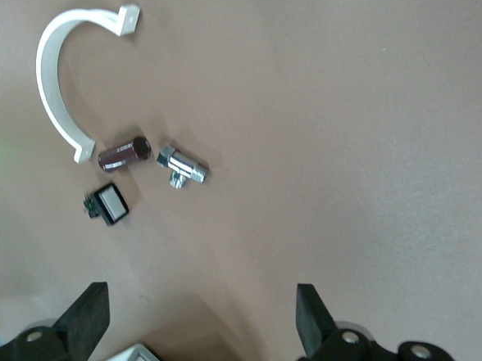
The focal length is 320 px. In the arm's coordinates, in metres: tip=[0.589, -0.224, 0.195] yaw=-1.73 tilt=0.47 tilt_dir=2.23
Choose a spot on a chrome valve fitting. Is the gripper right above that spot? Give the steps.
Chrome valve fitting: pixel (181, 166)
Going straight down, the gripper lands at: (273, 164)
Gap right in the picture ~ -0.099 m
Gap up in the picture ~ -0.006 m
Picture right, in the arm's axes = (cos(yaw), sin(yaw)) = (cos(-1.73), sin(-1.73)) = (-0.159, -0.987)
Picture up, in the arm's axes = (-sin(yaw), cos(yaw)) = (0.987, -0.159)
Move = gap right * picture right + gap up * picture up = -0.099 * (-0.159, -0.987) + (-0.006) * (0.987, -0.159) = (0.010, 0.099) m
Goal = tip + move = (0.589, -0.224) + (0.010, 0.099) = (0.599, -0.125) m
Length of the move = sqrt(0.010**2 + 0.099**2) = 0.100 m
Lined up (within 0.02 m)? 0.100 >= 0.02, so no
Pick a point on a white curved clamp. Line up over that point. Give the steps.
White curved clamp: pixel (49, 84)
Going straight down, the gripper lands at: (273, 164)
Gap right in the picture ~ -0.273 m
Gap up in the picture ~ 0.077 m
Picture right, in the arm's axes = (cos(yaw), sin(yaw)) = (cos(-1.73), sin(-1.73)) = (-0.159, -0.987)
Picture up, in the arm's axes = (-sin(yaw), cos(yaw)) = (0.987, -0.159)
Move = gap right * picture right + gap up * picture up = -0.273 * (-0.159, -0.987) + 0.077 * (0.987, -0.159) = (0.119, 0.257) m
Goal = tip + move = (0.589, -0.224) + (0.119, 0.257) = (0.708, 0.033) m
Length of the move = sqrt(0.119**2 + 0.257**2) = 0.283 m
Lined up already (within 0.02 m)? 0.283 >= 0.02, so no
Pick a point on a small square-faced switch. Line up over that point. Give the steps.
Small square-faced switch: pixel (107, 205)
Going straight down, the gripper lands at: (273, 164)
Gap right in the picture ~ -0.209 m
Gap up in the picture ~ -0.072 m
Picture right, in the arm's axes = (cos(yaw), sin(yaw)) = (cos(-1.73), sin(-1.73)) = (-0.159, -0.987)
Picture up, in the arm's axes = (-sin(yaw), cos(yaw)) = (0.987, -0.159)
Move = gap right * picture right + gap up * picture up = -0.209 * (-0.159, -0.987) + (-0.072) * (0.987, -0.159) = (-0.038, 0.218) m
Goal = tip + move = (0.589, -0.224) + (-0.038, 0.218) = (0.551, -0.006) m
Length of the move = sqrt((-0.038)**2 + 0.218**2) = 0.221 m
Lined up already (within 0.02 m)? 0.221 >= 0.02, so no
